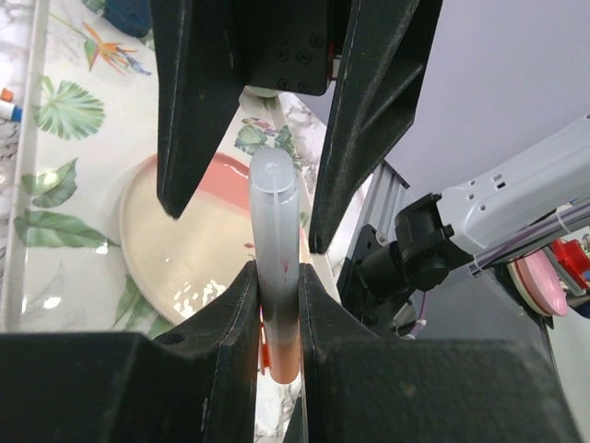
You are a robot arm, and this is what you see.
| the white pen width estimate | 1.3 centimeters |
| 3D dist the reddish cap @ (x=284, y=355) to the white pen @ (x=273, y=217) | 7.7 centimeters |
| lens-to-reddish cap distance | 15.1 centimeters |
